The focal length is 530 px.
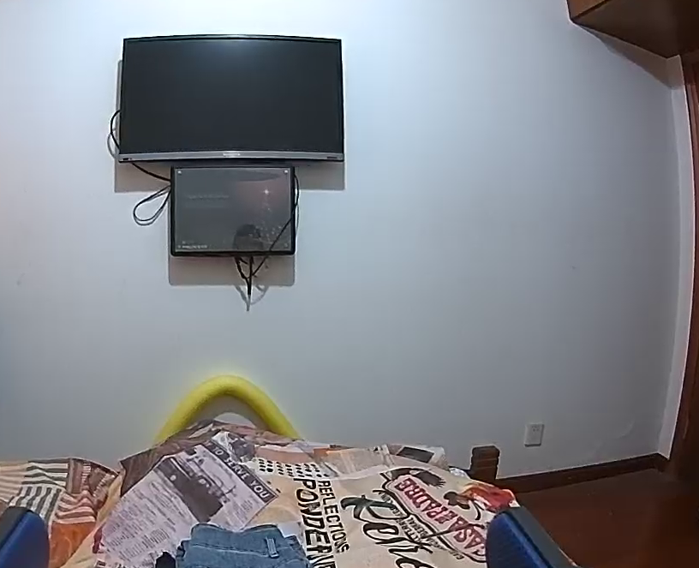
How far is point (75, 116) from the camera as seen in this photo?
1525 millimetres

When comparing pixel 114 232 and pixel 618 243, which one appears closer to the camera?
pixel 114 232

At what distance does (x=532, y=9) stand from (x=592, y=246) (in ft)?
3.40

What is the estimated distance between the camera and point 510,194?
1932 mm

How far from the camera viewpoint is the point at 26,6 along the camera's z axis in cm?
144.9

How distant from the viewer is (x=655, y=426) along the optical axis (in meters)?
2.23

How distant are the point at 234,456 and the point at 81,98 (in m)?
1.31

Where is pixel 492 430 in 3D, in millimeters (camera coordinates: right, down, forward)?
(578, 554, 1971)

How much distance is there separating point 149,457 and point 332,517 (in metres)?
0.39

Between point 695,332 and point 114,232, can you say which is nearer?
point 114,232

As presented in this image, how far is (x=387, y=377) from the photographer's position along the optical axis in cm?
183.7

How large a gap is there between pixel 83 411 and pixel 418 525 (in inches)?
50.37

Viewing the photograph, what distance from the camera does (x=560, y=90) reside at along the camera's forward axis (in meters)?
2.00

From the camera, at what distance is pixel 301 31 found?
1.71 meters

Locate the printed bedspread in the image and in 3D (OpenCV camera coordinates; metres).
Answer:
(393, 521), at (0.081, 0.382, 0.799)

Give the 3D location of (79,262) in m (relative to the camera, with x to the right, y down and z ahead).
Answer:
(-0.866, -0.091, 1.551)

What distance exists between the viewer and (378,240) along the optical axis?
1.80 m

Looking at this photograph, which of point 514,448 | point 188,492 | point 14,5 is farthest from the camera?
point 514,448
